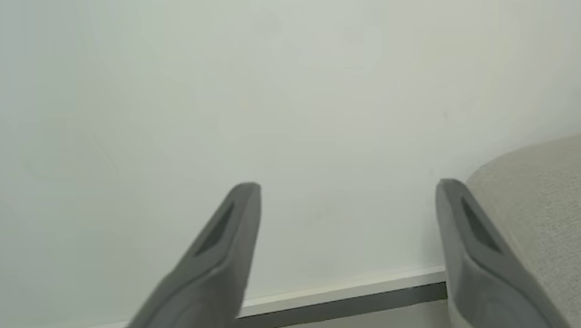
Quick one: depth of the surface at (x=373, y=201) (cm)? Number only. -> 66.9
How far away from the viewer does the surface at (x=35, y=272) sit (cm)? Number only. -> 77.1
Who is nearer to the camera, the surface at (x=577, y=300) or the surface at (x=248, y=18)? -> surface at (x=577, y=300)
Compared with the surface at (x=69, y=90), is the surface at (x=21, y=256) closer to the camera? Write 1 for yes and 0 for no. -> 0
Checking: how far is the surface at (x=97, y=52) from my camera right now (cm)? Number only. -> 61.8
